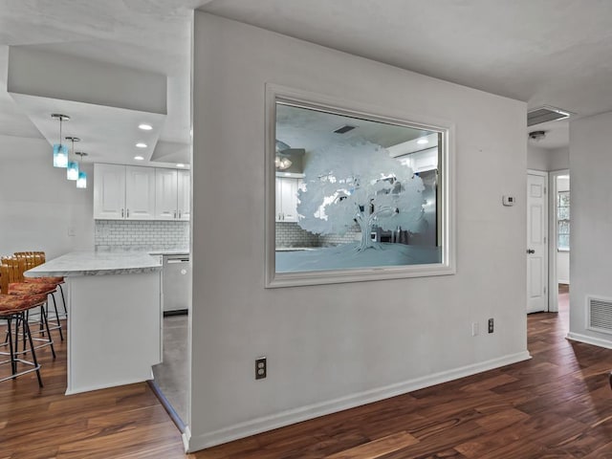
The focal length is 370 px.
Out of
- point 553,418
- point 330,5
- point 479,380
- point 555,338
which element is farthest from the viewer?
point 555,338

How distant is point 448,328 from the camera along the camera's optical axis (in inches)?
121

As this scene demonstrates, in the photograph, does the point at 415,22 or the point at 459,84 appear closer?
the point at 415,22

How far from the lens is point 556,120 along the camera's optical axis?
422 centimetres

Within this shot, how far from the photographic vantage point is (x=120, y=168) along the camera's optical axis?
5.34 metres

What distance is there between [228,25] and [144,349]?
2.54 metres

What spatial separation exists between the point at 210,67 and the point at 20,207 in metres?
4.30

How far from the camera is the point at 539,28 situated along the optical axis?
2.30m

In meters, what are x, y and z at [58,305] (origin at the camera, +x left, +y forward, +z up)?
(3.36, 5.01, -1.03)

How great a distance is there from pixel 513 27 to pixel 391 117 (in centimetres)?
92

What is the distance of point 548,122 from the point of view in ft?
14.4

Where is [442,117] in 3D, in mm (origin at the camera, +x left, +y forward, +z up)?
(-1138, 3080, 938)

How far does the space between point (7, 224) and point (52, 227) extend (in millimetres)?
490

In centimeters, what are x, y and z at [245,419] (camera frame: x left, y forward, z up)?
(37, 226, -116)

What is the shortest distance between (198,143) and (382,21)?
132 cm

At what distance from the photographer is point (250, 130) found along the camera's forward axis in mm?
2285

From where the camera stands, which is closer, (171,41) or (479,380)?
(171,41)

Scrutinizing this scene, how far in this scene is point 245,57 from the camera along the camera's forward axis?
2262 mm

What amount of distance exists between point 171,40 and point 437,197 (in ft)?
7.66

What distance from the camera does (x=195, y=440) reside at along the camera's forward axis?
209 cm

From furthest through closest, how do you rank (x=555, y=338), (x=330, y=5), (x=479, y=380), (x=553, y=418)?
(x=555, y=338)
(x=479, y=380)
(x=553, y=418)
(x=330, y=5)

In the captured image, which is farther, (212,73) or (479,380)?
(479,380)

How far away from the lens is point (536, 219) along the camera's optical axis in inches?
222
